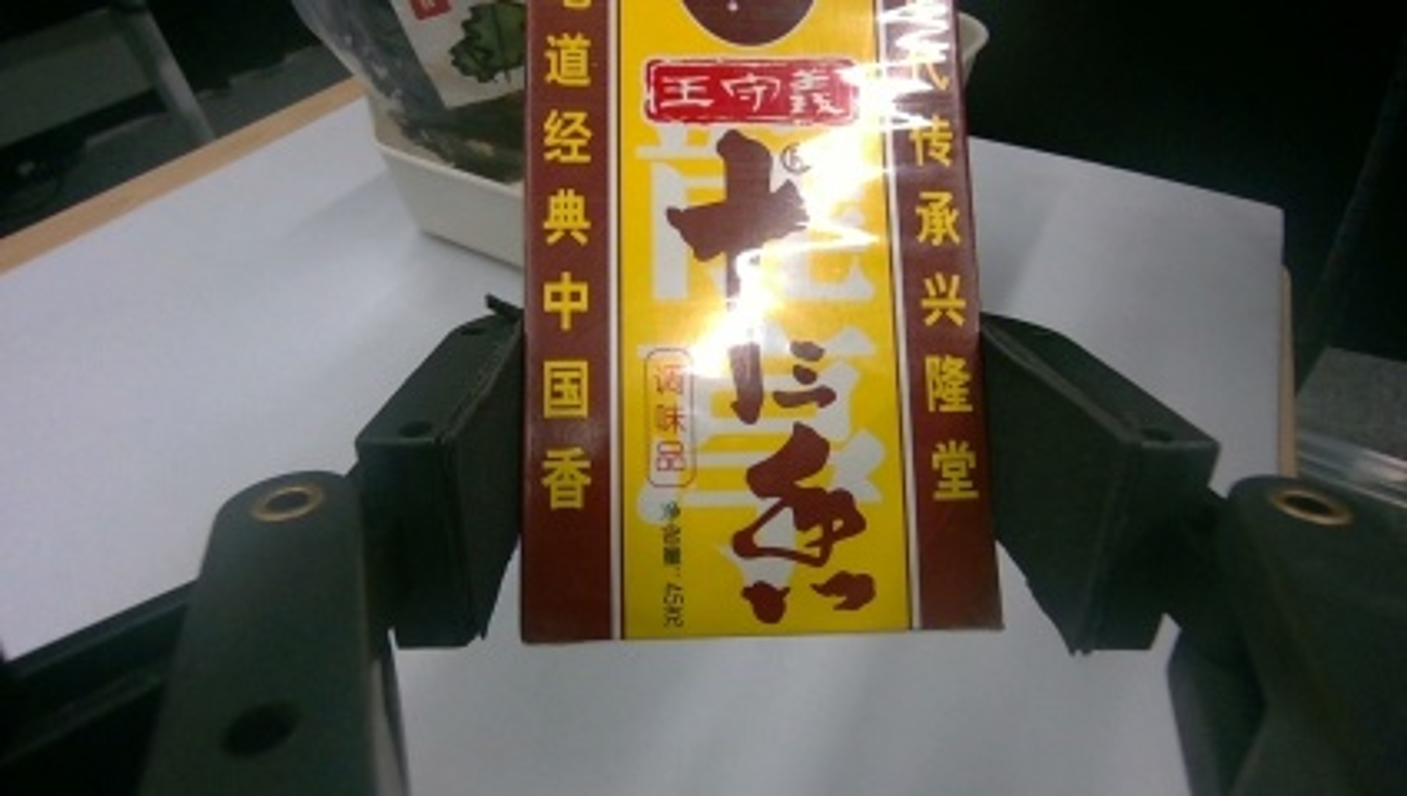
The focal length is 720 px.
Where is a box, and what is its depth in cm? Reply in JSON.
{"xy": [758, 502], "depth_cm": 8.1}
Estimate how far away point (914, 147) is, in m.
0.088
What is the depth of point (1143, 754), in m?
0.182
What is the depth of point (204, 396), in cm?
27.4
